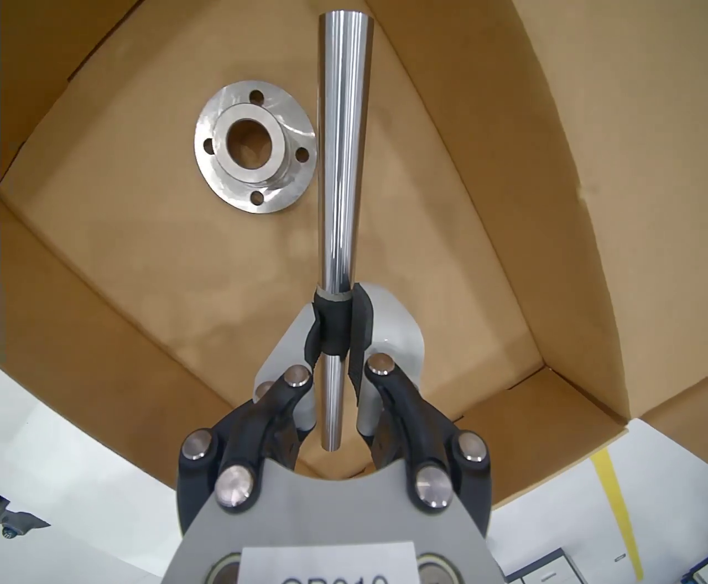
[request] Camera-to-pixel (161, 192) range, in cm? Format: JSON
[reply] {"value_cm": 14.6}
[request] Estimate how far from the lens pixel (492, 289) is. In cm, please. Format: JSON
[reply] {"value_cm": 17.1}
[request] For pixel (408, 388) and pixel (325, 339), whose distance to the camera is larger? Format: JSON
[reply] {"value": "pixel (325, 339)"}
